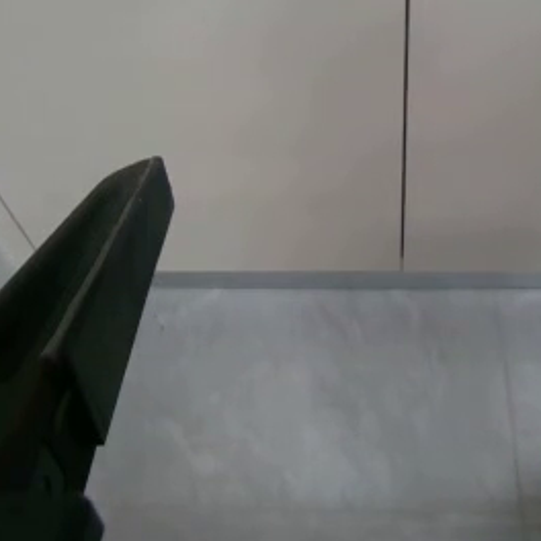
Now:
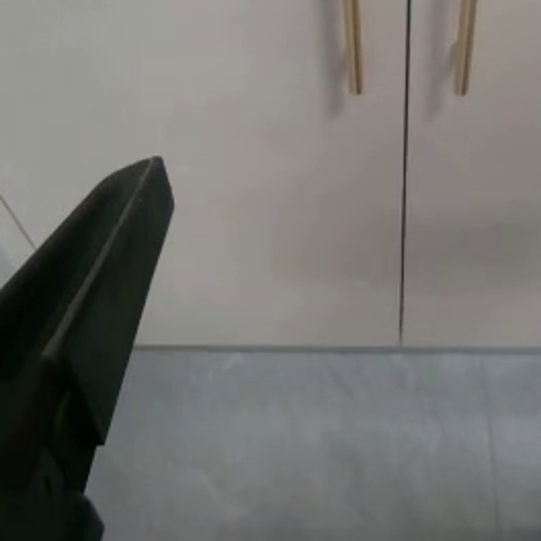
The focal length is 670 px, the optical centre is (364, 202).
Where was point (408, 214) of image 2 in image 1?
[411, 78]
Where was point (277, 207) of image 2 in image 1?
[249, 68]
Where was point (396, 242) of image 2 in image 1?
[396, 122]
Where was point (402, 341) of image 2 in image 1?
[403, 266]
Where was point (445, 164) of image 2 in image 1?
[458, 2]
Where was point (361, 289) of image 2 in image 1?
[355, 191]
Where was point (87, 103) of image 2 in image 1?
out of view
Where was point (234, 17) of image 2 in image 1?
out of view
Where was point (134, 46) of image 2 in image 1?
out of view
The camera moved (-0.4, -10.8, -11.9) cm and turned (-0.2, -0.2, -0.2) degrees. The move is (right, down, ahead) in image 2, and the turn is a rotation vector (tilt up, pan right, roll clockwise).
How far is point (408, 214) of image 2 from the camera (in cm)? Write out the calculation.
Match in image 1: (411, 78)
Lens distortion: small
With the camera's turn undone = (411, 78) rotated by (0.2, 0.2, 0.2) degrees = (414, 76)
Shift in y = 76 − 214 = -138 px
Pixels from centre = 76 − 202 = -126 px
Depth = (focal length × move down − pixels from centre × move ahead) ÷ shift = (670 × (-10.8) − (-126) × (-11.9)) ÷ (-138) = (-7236 − 1499.4) ÷ (-138) = -8735.4 ÷ (-138) = 63.3 cm
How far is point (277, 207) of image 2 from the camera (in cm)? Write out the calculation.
Match in image 1: (249, 68)
Lens distortion: small
With the camera's turn undone = (249, 68) rotated by (0.2, 0.2, 0.2) degrees = (252, 65)
Shift in y = 65 − 207 = -142 px
Pixels from centre = 65 − 202 = -137 px
Depth = (focal length × move down − pixels from centre × move ahead) ÷ shift = (670 × (-10.8) − (-137) × (-11.9)) ÷ (-142) = (-7236 − 1630.3) ÷ (-142) = -8866.3 ÷ (-142) = 62.4 cm
